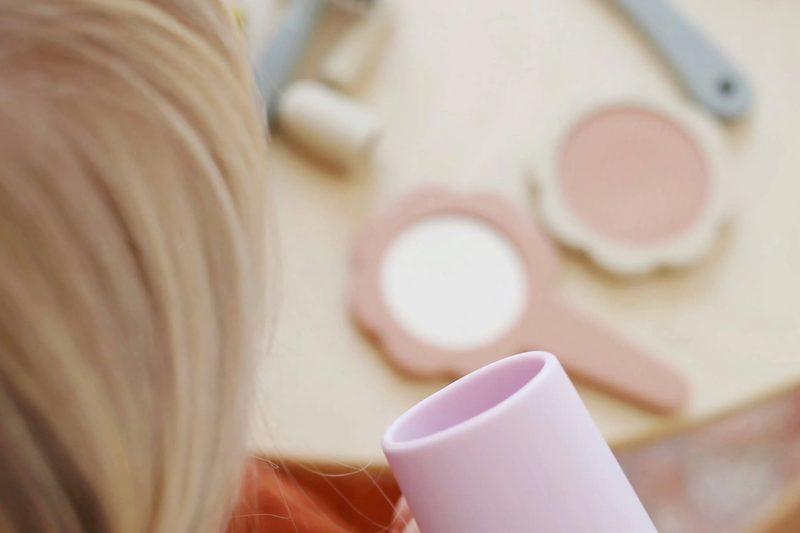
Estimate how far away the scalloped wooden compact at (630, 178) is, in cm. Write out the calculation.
Opposite edges: (533, 187), (729, 189)
Actual span ≈ 9.1 cm
Span in the image = √((729 − 533)² + (189 − 187)²) = 196 px
Focal length ≈ 1230 px
Distance from the camera = focal length × actual span / span in the image = 1230 × 9.1 / 196 = 57.1 cm
